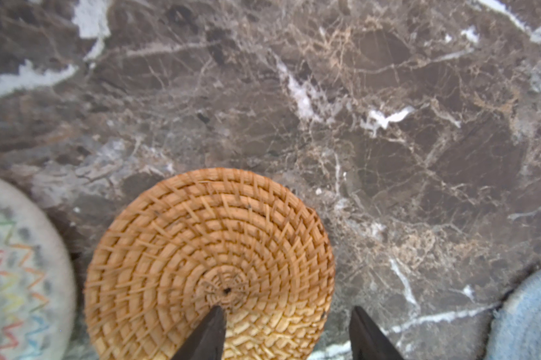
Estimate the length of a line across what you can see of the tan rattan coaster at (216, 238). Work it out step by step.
True span ≈ 10.3 cm
Edge pixels: (87, 279), (333, 277)
Span in the image = √((333 - 87)² + (279 - 277)²) = 246 px
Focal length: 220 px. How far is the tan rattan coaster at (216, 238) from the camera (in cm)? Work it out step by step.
Distance from the camera = focal length · true span / span in the image = 220 · 10.3 / 246 = 9.2 cm
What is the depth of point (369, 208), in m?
0.117
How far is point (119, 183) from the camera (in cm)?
8.9
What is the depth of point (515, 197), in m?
0.143
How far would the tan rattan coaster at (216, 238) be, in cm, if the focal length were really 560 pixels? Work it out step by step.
Distance from the camera = focal length · true span / span in the image = 560 · 10.3 / 246 = 23.4 cm
